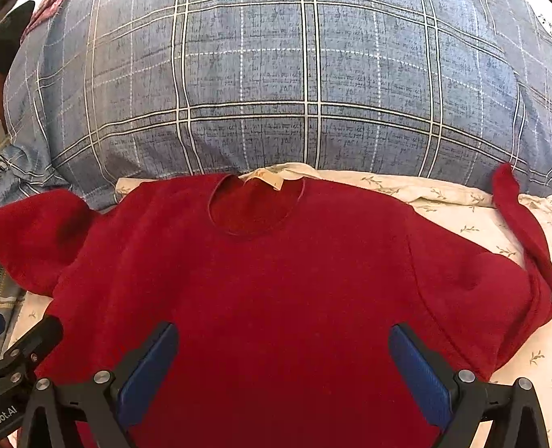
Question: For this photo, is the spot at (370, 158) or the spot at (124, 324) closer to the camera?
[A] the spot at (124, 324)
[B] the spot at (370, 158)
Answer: [A]

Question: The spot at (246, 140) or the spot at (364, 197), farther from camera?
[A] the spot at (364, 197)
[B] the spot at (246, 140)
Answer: [B]

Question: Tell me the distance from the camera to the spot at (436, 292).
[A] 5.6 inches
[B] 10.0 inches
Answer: [A]

